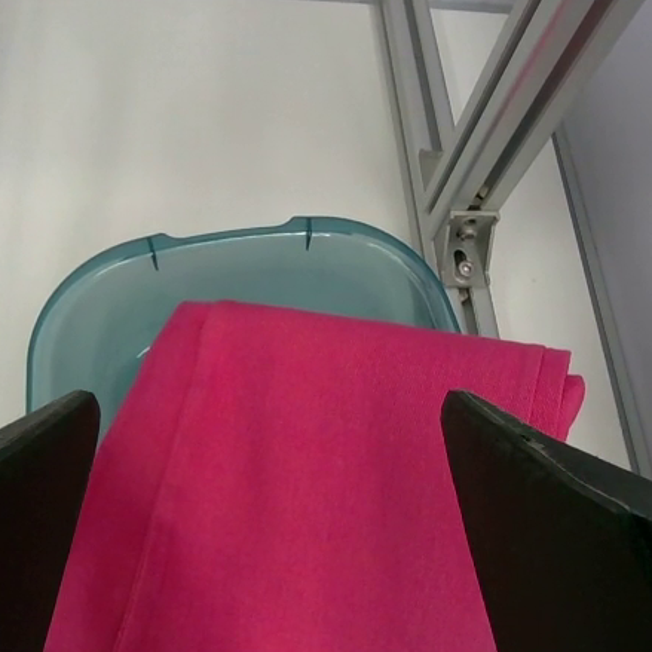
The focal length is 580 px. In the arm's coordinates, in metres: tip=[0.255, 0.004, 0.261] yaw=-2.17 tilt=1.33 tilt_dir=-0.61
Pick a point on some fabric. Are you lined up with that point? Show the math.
Fabric: at (272, 523)
Spot straight below the gripper: (252, 509)
Gap right in the image ≈ 0.011 m
Gap up in the image ≈ -0.008 m
Image right, in the arm's axes = (cos(yaw), sin(yaw)) = (cos(-2.17), sin(-2.17)) = (-0.564, -0.826)
Image up, in the arm's axes = (-sin(yaw), cos(yaw)) = (0.826, -0.564)
Move = gap right × image right + gap up × image up = 0.011 × (-0.564, -0.826) + (-0.008) × (0.826, -0.564) = (-0.013, -0.005) m
Goal = tip + move = (0.255, 0.004) + (-0.013, -0.005) = (0.242, -0.001) m
Length of the move = √((-0.013)² + (-0.005)²) = 0.014 m
Lined up (within 0.02 m)? 0.014 < 0.02, so yes
